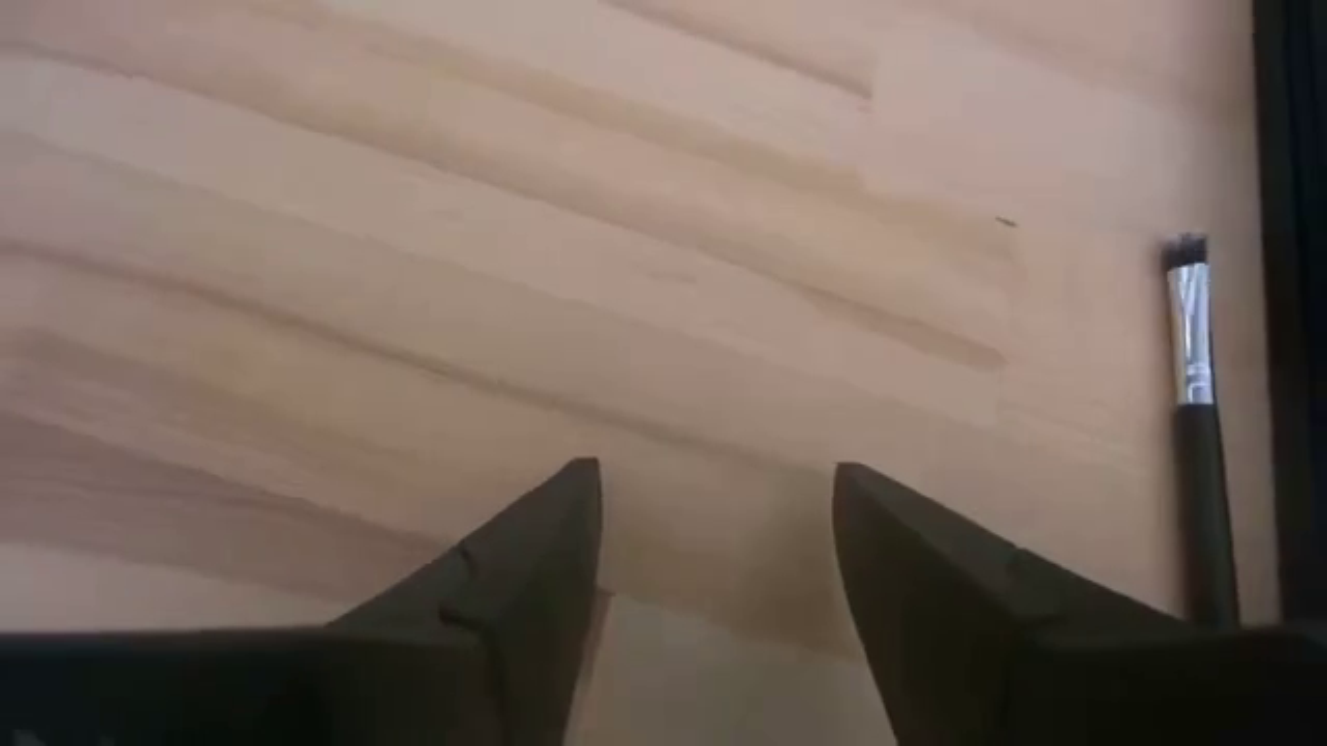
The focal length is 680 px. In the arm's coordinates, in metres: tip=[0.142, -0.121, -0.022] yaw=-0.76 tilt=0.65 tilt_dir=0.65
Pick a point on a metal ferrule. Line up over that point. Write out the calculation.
Metal ferrule: pixel (1187, 278)
Spot straight below the gripper: (714, 495)
Offset right in the image ≈ 0.103 m
Offset up in the image ≈ 0.047 m
Image right, in the arm's axes = (cos(yaw), sin(yaw)) = (cos(-0.76), sin(-0.76)) = (0.725, -0.689)
Image up, in the arm's axes = (-sin(yaw), cos(yaw)) = (0.689, 0.725)
Move = offset right × image right + offset up × image up = 0.103 × (0.725, -0.689) + 0.047 × (0.689, 0.725) = (0.107, -0.037) m
Target = tip + move = (0.142, -0.121) + (0.107, -0.037) = (0.249, -0.158) m
Distance to move = √(0.107² + (-0.037)²) = 0.113 m
Lined up already (within 0.02 m)? 0.113 ≥ 0.02, so no
